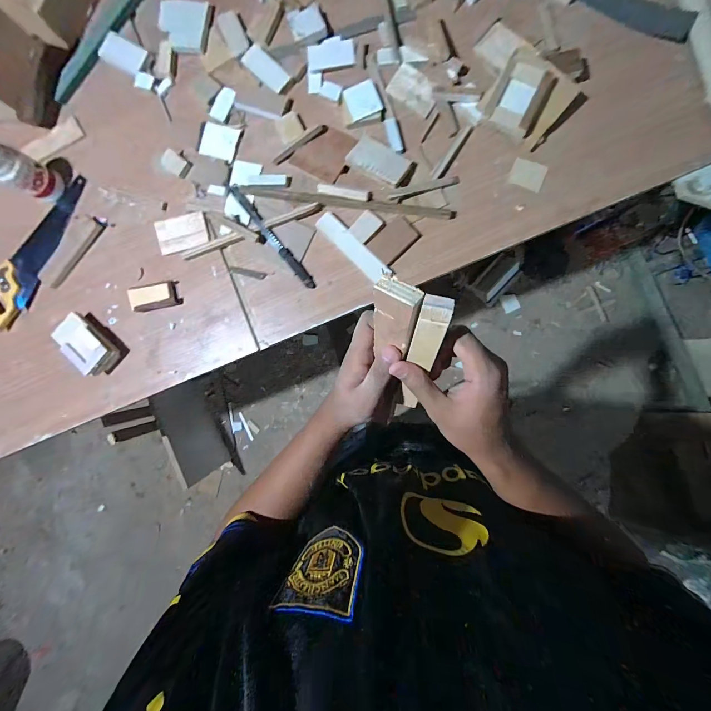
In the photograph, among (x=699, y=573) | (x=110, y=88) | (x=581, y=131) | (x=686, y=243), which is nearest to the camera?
(x=581, y=131)

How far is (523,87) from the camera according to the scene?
0.632 meters

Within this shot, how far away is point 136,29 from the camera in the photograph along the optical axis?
0.756m

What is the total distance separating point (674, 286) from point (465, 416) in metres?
1.689

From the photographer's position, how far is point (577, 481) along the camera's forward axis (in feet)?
4.365

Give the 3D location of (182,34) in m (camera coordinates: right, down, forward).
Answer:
(-0.403, -0.749, 0.747)

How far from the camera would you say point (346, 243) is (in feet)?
2.325

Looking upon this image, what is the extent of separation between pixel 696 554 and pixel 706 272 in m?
1.061

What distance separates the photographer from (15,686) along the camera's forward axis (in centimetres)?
150.2

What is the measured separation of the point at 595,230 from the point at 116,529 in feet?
7.991

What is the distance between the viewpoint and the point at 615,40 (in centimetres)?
65.6

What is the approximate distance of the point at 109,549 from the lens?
1.515 meters

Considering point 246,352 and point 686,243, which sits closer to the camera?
point 246,352

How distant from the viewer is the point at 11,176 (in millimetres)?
680

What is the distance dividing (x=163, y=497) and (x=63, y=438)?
0.524 m

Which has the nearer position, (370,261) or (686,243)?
(370,261)

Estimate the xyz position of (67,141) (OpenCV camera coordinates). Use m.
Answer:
(-0.699, -0.521, 0.778)

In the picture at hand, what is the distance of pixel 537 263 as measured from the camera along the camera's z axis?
1.335 meters

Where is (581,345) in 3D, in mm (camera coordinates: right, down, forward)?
(986, -45, 1400)

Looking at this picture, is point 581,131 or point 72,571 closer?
point 581,131

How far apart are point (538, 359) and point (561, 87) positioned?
3.374 feet

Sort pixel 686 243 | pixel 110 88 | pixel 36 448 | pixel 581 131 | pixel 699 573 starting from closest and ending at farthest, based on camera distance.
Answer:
1. pixel 581 131
2. pixel 110 88
3. pixel 699 573
4. pixel 686 243
5. pixel 36 448

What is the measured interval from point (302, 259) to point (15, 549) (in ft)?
6.429
